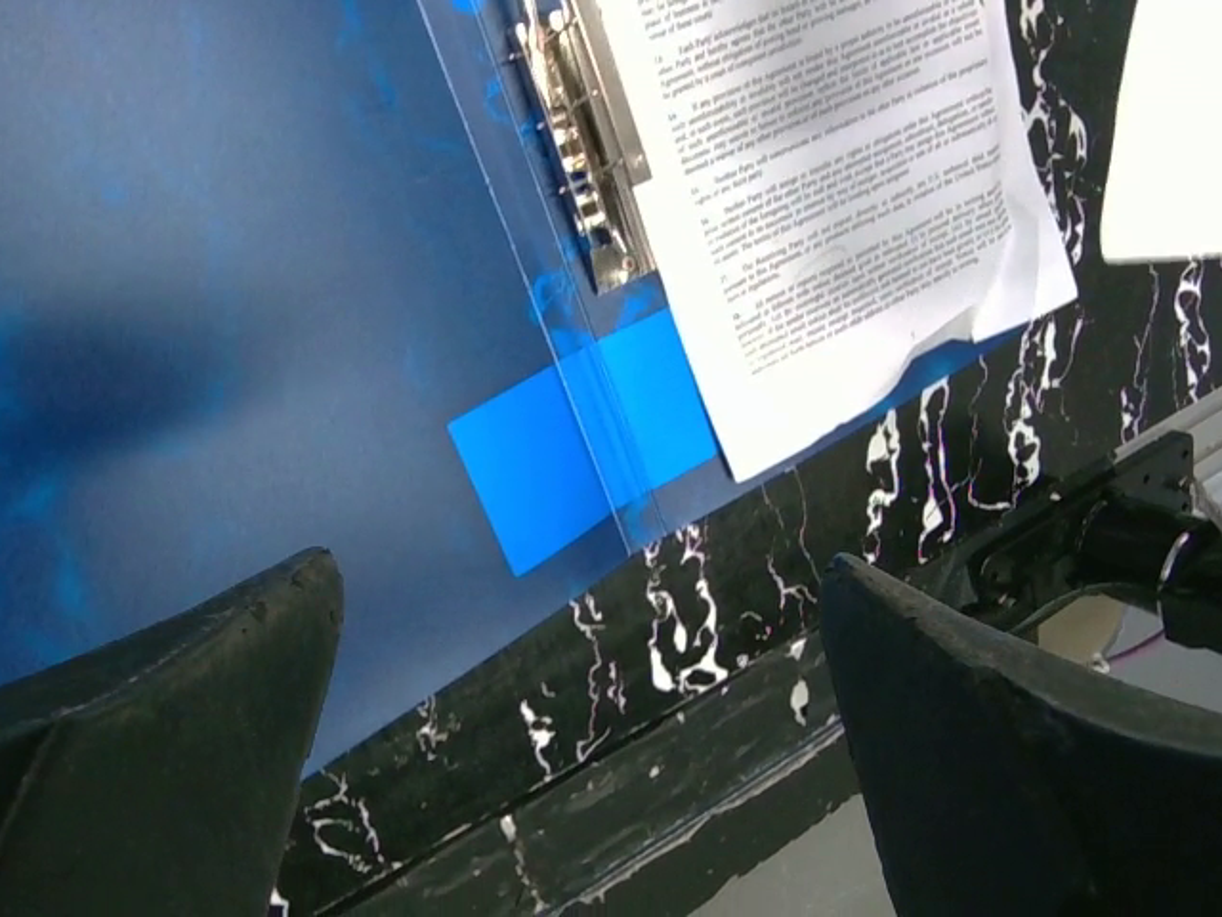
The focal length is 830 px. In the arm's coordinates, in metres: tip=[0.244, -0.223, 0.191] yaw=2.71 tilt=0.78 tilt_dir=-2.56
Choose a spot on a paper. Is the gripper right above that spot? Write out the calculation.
Paper: pixel (850, 224)
Where the gripper would land: (362, 413)
Gap right in the image ≈ 0.222 m
Gap up in the image ≈ 0.070 m
Image right, in the arm's axes = (cos(yaw), sin(yaw)) = (cos(2.71), sin(2.71)) = (-0.908, 0.418)
Image up, in the arm's axes = (-sin(yaw), cos(yaw)) = (-0.418, -0.908)
Move = gap right × image right + gap up × image up = 0.222 × (-0.908, 0.418) + 0.070 × (-0.418, -0.908) = (-0.231, 0.029) m
New position = tip + move = (0.244, -0.223) + (-0.231, 0.029) = (0.013, -0.194) m
Length of the move = √((-0.231)² + 0.029²) = 0.233 m
Lined up (within 0.02 m)? 0.233 ≥ 0.02, so no
